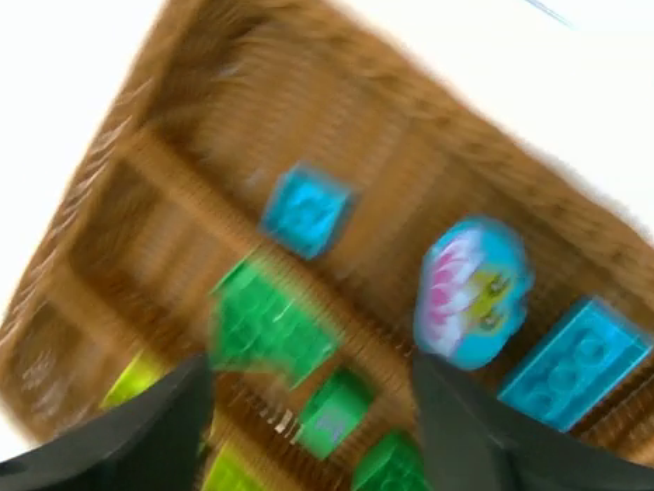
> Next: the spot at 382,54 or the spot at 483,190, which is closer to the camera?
the spot at 382,54
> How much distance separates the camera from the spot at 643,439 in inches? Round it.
8 in
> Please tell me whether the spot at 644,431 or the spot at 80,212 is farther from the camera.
the spot at 80,212
